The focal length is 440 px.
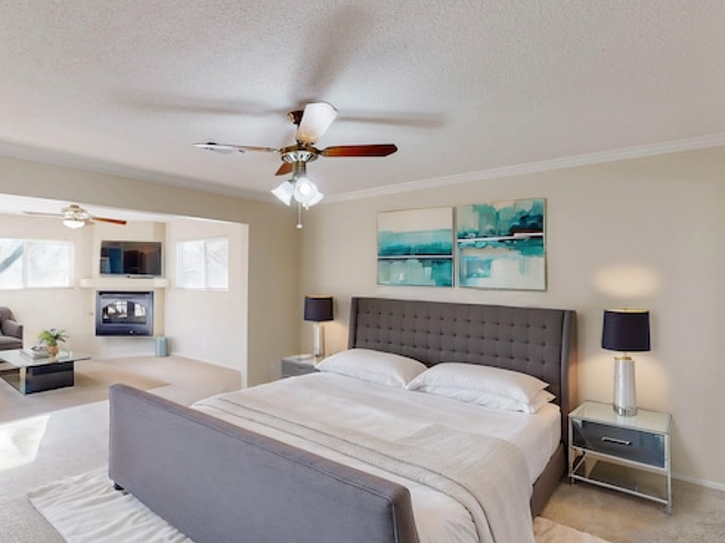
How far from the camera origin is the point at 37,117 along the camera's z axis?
8.68 ft

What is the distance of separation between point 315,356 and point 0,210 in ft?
19.1

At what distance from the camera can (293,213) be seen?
563 centimetres

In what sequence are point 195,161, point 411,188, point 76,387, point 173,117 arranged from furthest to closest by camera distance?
point 76,387, point 411,188, point 195,161, point 173,117

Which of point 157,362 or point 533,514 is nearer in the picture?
point 533,514

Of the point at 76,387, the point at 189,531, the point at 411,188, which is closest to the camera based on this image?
the point at 189,531

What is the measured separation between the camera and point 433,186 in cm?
445

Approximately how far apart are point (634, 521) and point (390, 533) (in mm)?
2160

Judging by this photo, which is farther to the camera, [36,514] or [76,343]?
[76,343]

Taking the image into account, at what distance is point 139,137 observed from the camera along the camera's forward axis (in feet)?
10.0

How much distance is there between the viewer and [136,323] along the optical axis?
7615 millimetres

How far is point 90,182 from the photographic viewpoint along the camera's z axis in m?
3.78

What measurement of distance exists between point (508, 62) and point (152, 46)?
5.24 ft

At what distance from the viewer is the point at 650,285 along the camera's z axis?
11.1 feet

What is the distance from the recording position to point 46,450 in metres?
3.54

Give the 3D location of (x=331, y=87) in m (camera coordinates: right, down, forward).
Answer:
(-0.17, -0.96, 2.29)

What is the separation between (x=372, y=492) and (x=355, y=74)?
6.03 ft

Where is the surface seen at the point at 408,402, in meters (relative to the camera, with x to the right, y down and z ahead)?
(0.35, 1.01, 3.40)

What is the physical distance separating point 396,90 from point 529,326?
2339 mm

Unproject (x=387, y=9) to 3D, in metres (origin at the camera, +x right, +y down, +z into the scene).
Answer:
(0.09, -0.98, 1.63)

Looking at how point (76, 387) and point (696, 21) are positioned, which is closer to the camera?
point (696, 21)

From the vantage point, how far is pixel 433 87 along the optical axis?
7.59 ft

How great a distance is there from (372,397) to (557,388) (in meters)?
1.46
